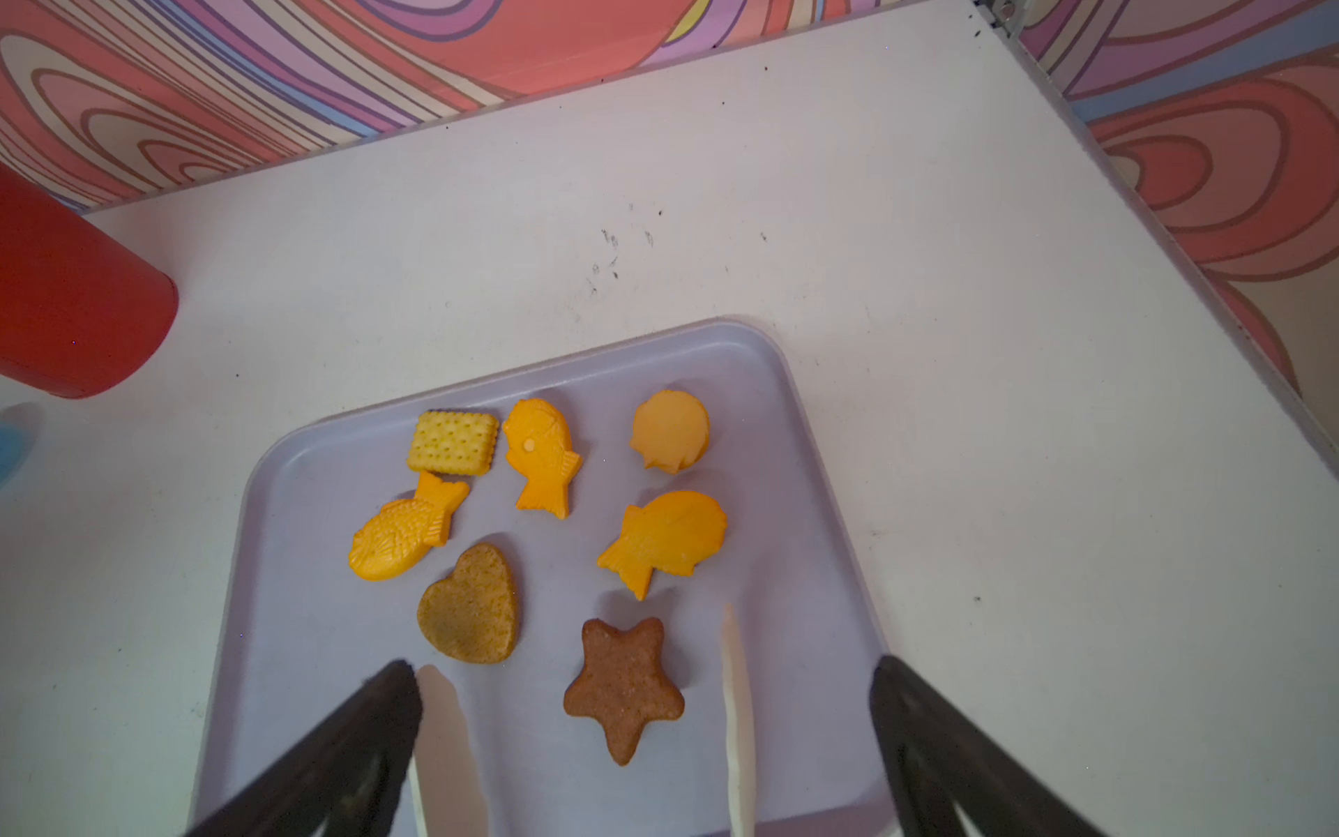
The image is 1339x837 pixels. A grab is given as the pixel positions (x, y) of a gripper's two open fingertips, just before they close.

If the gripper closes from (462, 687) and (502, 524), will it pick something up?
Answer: Yes

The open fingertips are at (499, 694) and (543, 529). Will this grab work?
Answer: No

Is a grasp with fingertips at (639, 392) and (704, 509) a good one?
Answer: No

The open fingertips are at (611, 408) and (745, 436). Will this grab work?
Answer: Yes

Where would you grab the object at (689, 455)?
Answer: [[614, 451], [727, 425]]

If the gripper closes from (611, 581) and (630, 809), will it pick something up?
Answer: Yes

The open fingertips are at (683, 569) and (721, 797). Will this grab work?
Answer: No

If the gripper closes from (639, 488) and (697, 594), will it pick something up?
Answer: Yes

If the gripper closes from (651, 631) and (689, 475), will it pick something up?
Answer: No

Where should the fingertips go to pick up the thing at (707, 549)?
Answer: [[652, 485], [690, 601]]

